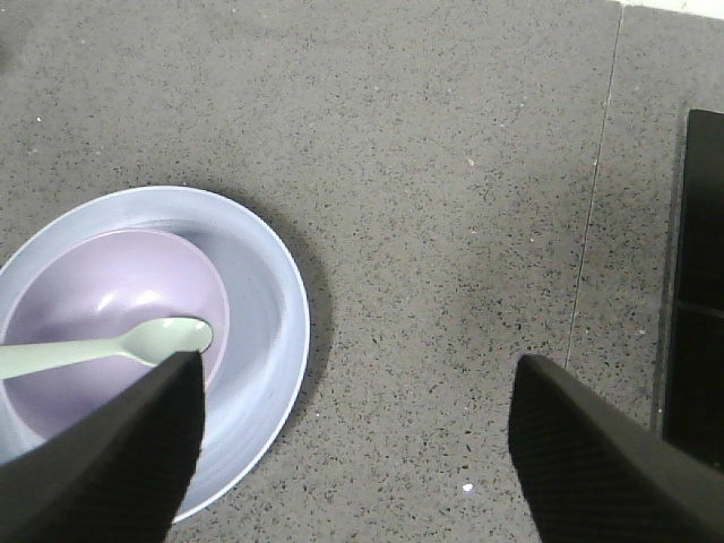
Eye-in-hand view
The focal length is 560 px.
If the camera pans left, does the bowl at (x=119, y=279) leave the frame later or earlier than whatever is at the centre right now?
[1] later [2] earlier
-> 1
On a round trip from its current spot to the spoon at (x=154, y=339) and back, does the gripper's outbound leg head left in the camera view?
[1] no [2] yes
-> 2
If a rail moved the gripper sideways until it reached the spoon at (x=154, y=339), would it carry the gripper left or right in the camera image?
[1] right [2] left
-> 2
